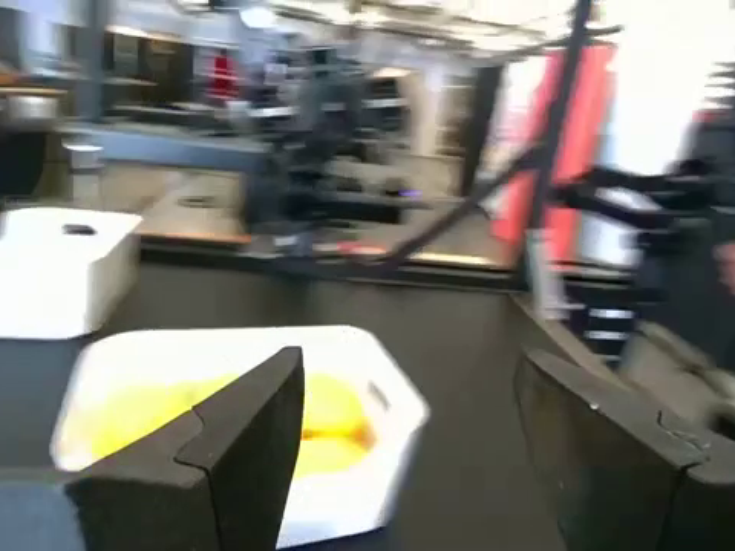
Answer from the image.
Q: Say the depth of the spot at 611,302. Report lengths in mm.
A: around 862 millimeters
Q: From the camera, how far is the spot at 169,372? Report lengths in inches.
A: around 14.4 inches
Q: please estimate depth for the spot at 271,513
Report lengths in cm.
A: around 8.1 centimeters
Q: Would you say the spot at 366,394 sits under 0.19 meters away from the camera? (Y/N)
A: N
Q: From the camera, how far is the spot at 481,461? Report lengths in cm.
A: around 39.4 centimeters
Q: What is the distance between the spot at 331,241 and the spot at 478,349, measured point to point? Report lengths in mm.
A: around 315 millimeters
